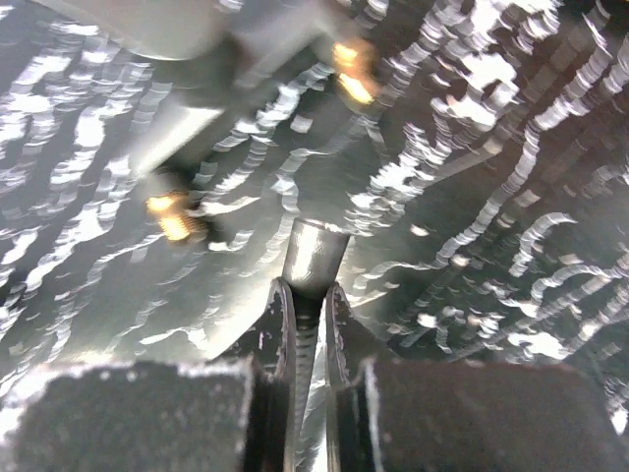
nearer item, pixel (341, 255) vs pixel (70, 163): Pixel (341, 255).
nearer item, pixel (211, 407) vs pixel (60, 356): Pixel (211, 407).
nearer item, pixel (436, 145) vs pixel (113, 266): Pixel (436, 145).
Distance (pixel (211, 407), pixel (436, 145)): 0.214 metres.
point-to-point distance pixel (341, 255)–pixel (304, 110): 0.147 metres.
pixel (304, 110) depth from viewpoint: 0.254 metres.
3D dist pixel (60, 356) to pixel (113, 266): 0.074 metres.
